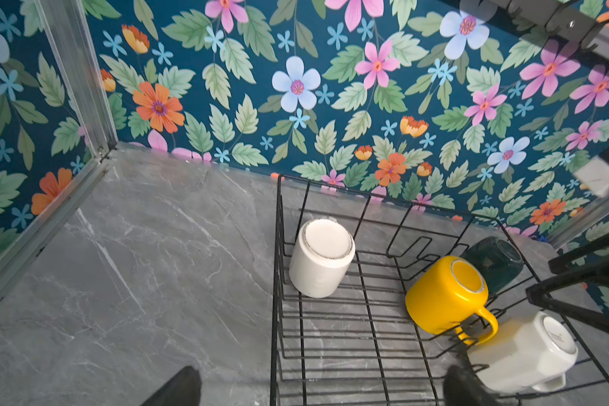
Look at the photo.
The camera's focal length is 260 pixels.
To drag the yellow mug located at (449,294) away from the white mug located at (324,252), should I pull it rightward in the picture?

yes

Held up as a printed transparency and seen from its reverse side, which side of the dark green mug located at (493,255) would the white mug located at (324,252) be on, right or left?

right

